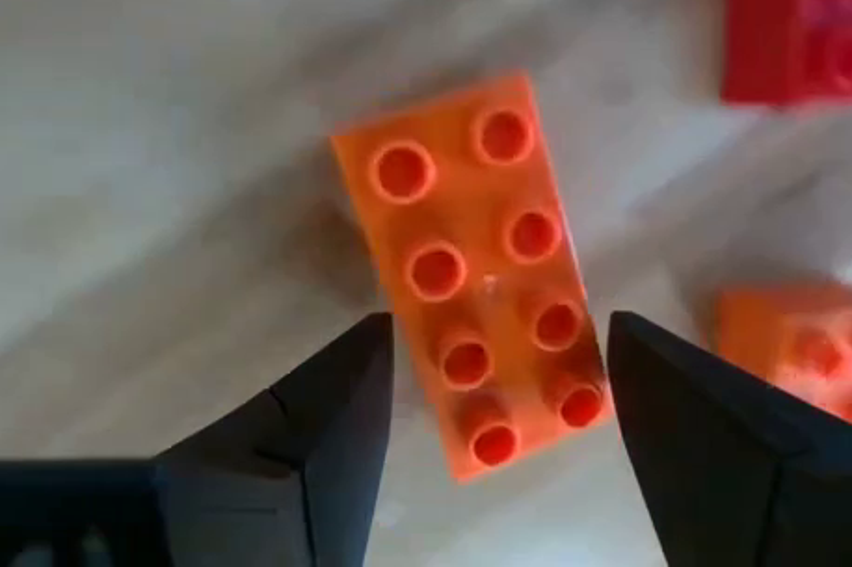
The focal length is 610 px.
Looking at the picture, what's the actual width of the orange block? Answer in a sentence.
The breadth of the orange block is about 3.1 centimetres.
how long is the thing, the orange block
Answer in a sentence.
Measured end to end, the orange block is approximately 6.1 centimetres.
